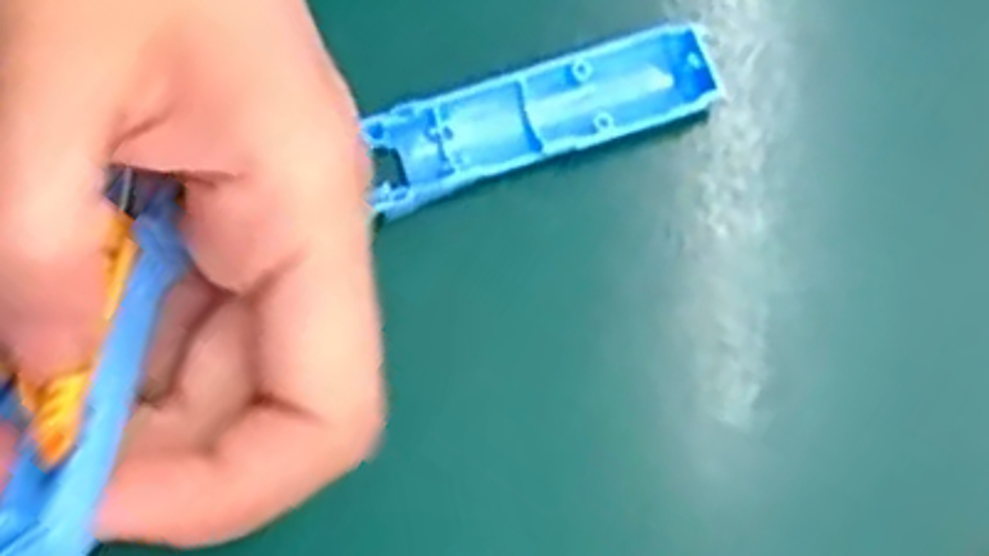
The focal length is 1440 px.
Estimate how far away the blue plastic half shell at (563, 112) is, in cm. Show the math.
Edge pixels: (374, 169), (709, 58)
Real size ~ 7.1 cm
Size in the image = sqrt((709 - 374)**2 + (169 - 58)**2) = 353 px
Distance = focal length * real size / size in the image = 1440 * 7.1 / 353 = 29.0 cm
